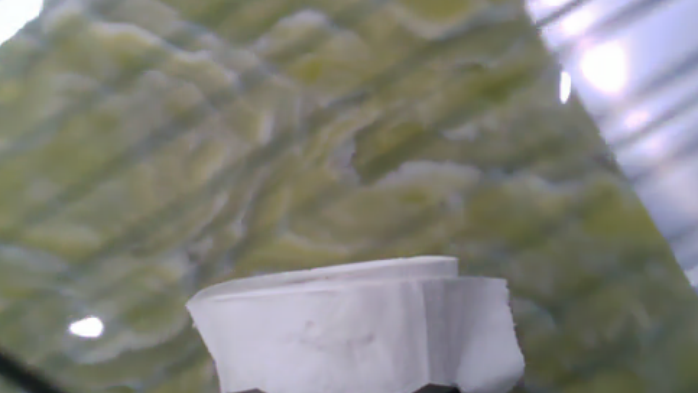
Q1. What distance separates the surface at [658, 201] from the camera? Use inches.
A1. Around 13.9 inches.

Q2. So how far is the surface at [83, 357] from the surface at [658, 201]? Use inches.
A2. The distance is about 13.4 inches.

Q3. What distance is there between the surface at [305, 194] and the surface at [565, 361]? Use inches.
A3. It comes to 6.8 inches.

Q4. Checking: how far is the surface at [188, 318] from my camera right now? Use inches.
A4. Estimated at 15.0 inches.

Q5. Please compute the straight-line distance between the surface at [349, 49] and the surface at [188, 318]. Use inches.
A5. Roughly 7.1 inches.

